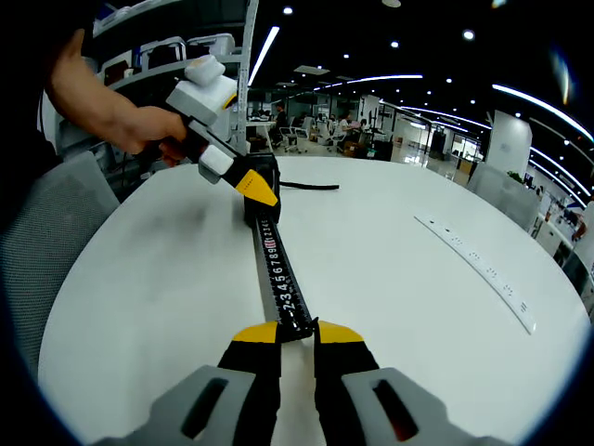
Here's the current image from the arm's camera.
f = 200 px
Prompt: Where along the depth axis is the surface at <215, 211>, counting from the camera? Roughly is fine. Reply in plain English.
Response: 11 inches.

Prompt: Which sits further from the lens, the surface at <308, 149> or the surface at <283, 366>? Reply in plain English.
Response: Probably the surface at <308, 149>.

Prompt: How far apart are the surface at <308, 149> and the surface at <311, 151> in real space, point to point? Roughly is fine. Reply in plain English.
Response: Roughly 10 inches.

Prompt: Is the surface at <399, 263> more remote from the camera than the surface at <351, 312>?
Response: Yes.

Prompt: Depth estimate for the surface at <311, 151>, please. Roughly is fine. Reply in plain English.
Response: Its depth is about 172 inches.

